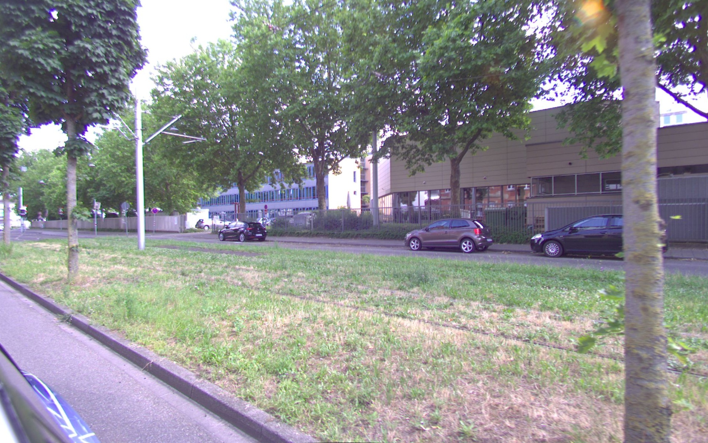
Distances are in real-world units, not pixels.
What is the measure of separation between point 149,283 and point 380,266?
5.89 meters

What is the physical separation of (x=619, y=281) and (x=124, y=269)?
41.4 feet

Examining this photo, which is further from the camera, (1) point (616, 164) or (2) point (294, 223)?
(2) point (294, 223)

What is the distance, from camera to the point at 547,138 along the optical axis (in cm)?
2393

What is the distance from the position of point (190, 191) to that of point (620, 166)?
43347mm

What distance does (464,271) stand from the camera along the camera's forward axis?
908cm

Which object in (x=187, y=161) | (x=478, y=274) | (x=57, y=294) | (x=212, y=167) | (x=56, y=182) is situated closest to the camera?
(x=57, y=294)

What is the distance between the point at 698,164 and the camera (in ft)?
52.7

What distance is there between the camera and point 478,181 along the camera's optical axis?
88.1 feet

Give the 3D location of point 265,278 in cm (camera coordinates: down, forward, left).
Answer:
(133, 870, 196)

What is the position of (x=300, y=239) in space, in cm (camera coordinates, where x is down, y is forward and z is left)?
(135, 2752, 358)

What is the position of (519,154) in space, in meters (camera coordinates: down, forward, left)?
(-4.38, 25.04, -11.64)

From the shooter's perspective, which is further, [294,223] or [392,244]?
[294,223]

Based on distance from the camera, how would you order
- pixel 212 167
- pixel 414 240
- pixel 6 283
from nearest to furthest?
pixel 6 283, pixel 414 240, pixel 212 167

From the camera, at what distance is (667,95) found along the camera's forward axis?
173 cm

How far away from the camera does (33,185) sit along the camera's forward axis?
76.1 meters

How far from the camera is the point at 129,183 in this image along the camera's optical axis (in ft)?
132

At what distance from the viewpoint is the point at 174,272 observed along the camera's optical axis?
10.1 meters

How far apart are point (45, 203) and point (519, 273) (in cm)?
9617

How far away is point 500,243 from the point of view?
1830cm

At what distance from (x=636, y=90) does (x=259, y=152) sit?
2814 centimetres

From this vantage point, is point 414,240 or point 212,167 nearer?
point 414,240

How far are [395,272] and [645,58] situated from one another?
274 inches
